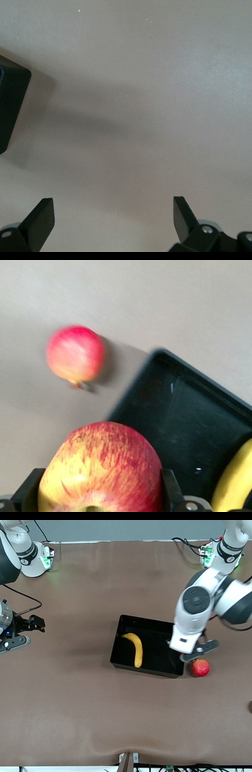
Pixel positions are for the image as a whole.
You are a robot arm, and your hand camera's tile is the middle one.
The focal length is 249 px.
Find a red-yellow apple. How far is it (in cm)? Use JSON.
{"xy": [99, 482], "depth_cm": 12.0}
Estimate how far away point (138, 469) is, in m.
0.127
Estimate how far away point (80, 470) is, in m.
0.123
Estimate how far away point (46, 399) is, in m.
0.406
